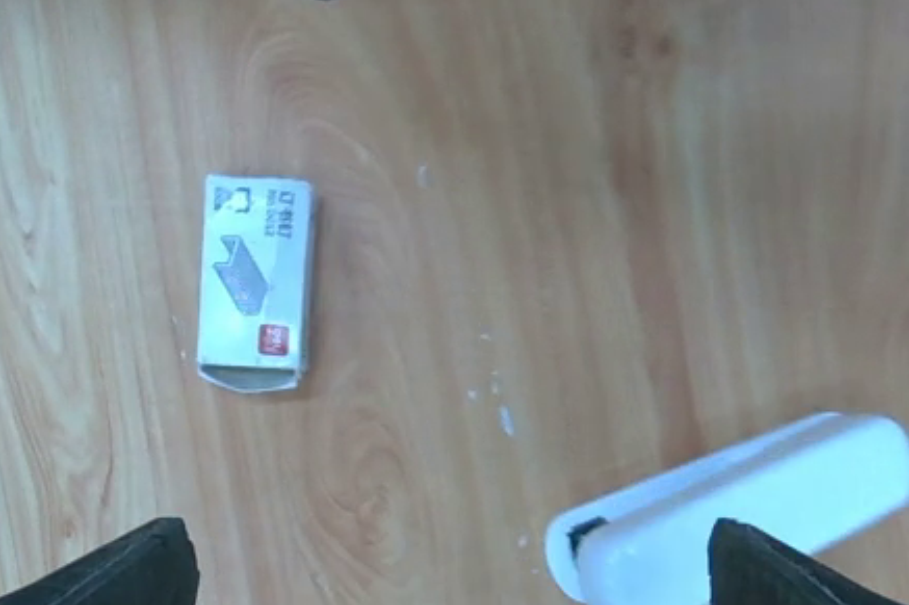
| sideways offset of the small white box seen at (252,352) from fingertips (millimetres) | 51 to the left |
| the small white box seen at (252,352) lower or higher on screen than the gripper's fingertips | higher |
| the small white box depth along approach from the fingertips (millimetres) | 97 |
